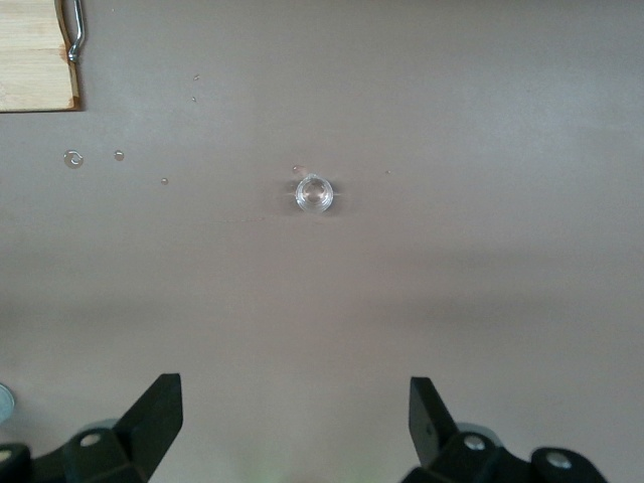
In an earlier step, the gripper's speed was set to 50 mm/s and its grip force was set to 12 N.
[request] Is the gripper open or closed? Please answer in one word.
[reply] Open
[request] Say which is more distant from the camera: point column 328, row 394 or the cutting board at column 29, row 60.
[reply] point column 328, row 394
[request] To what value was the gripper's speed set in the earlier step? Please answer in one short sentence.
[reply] The gripper's speed was set to 50 mm/s.
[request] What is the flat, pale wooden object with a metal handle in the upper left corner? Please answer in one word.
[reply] Board
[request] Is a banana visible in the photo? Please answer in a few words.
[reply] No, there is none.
